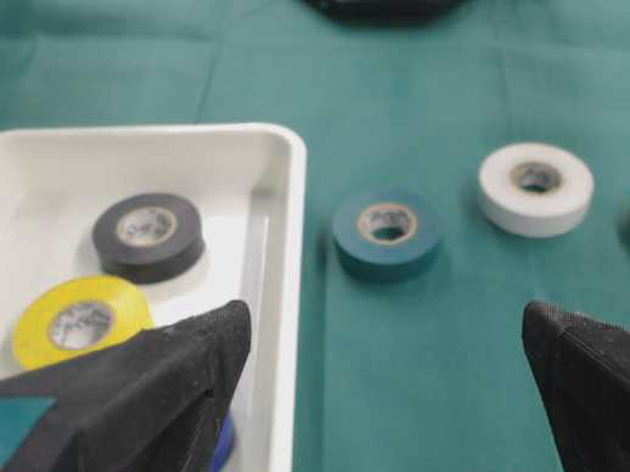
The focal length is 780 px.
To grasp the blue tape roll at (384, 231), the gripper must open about 7 centimeters.
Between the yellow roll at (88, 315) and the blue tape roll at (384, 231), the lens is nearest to the yellow roll.
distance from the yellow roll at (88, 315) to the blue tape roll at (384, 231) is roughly 19 centimeters
